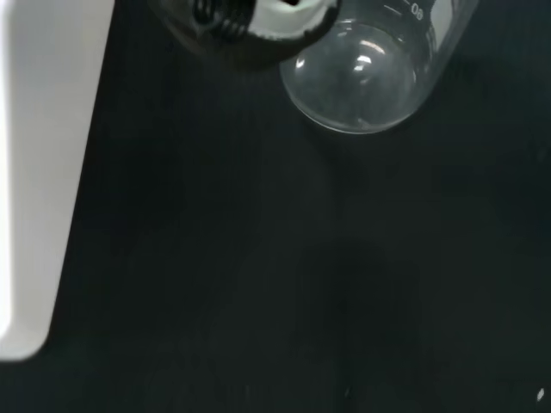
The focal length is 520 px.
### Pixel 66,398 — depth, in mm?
about 135 mm

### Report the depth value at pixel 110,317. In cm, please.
about 14.4 cm

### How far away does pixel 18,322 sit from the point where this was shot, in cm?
about 12.0 cm

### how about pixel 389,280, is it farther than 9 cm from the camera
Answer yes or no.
yes

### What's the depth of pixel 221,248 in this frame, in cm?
about 15.5 cm

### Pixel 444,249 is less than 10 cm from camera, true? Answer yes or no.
no

